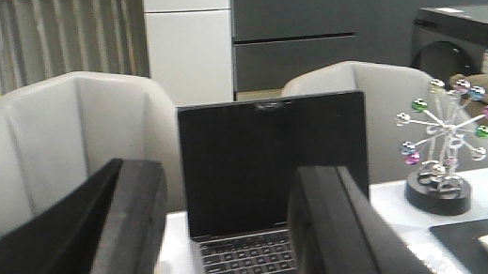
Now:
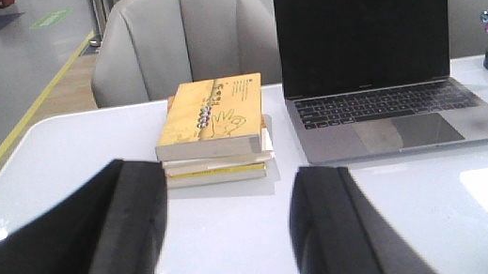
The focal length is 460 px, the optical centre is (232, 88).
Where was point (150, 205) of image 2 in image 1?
on the gripper
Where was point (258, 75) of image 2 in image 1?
hidden
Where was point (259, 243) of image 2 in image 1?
out of view
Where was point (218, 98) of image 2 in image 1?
hidden
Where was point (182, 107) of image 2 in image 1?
hidden
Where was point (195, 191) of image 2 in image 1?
out of view
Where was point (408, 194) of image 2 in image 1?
out of view
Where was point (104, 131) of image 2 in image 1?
out of view
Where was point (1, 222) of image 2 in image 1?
out of view
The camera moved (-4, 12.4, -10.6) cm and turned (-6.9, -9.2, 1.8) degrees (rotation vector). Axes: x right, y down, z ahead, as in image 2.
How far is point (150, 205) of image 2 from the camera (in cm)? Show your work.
In image 1: it moves with the camera, so can't triangulate
Estimated depth ≈ 9.8 cm
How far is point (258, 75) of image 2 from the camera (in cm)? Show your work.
In image 1: hidden, so can't triangulate
Estimated depth ≈ 78.8 cm
